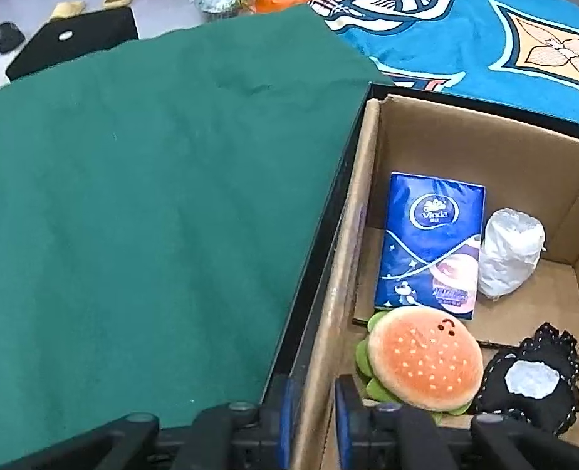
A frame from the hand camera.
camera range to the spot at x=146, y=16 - 54.5 in.
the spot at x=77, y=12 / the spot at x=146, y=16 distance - 12.6 in.
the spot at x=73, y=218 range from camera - 11.8 in.
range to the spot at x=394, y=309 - 8.0 in.
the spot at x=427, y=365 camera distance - 7.2 in.
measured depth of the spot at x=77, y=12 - 57.0 in.
